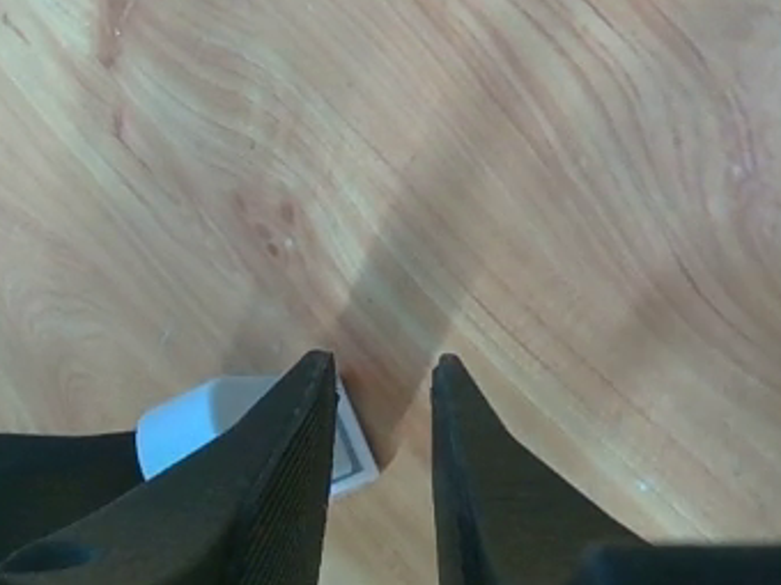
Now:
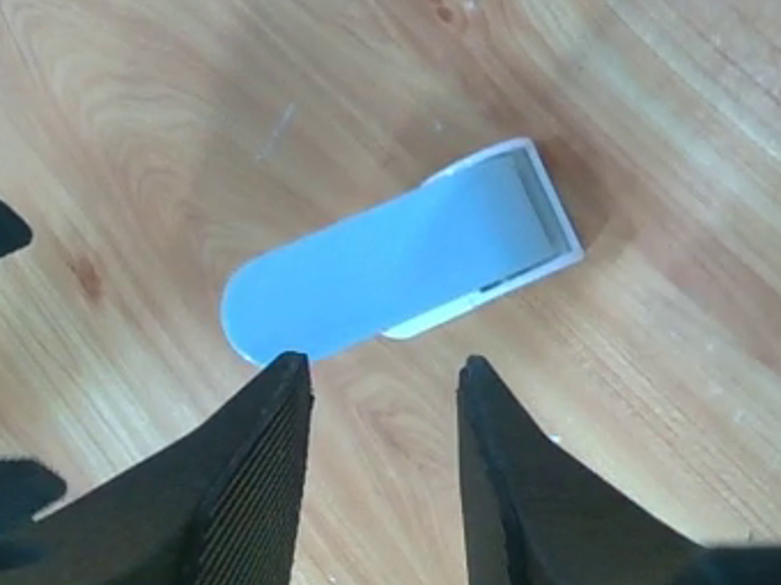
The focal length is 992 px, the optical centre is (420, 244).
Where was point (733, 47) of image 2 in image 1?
[477, 286]
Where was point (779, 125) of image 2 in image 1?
[516, 357]
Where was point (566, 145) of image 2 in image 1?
[365, 368]
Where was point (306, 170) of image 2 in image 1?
[184, 381]
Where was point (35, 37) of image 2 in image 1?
out of view
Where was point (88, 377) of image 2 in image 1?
hidden
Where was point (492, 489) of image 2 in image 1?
on the gripper
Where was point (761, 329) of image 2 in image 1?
hidden
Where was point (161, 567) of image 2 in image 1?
on the gripper
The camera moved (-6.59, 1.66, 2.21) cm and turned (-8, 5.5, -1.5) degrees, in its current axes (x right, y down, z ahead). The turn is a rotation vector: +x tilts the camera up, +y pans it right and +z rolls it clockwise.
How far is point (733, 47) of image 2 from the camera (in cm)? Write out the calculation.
Match in image 1: (477, 286)
Lens distortion: small
With the camera's turn undone = (477, 286) rotated by (8, -5.5, 1.5) degrees = (382, 147)
Parallax in x = 382 - 733 = -351 px
Pixels from centre = 382 - 420 = -38 px
Depth = (focal length * move right - pixels from centre * move ahead) / parallax = (992 * (-6.59) - (-38) * 2.21) / (-351) = (-6537.28 - (-83.98)) / (-351) = -6453.3 / (-351) = 18.4 cm
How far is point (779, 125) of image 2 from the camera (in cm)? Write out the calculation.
Match in image 1: (516, 357)
Lens distortion: small
With the camera's turn undone = (516, 357) rotated by (8, -5.5, 1.5) degrees = (419, 219)
Parallax in x = 419 - 779 = -360 px
Pixels from centre = 419 - 420 = -1 px
Depth = (focal length * move right - pixels from centre * move ahead) / parallax = (992 * (-6.59) - (-1) * 2.21) / (-360) = (-6537.28 - (-2.21)) / (-360) = -6535.07 / (-360) = 18.2 cm
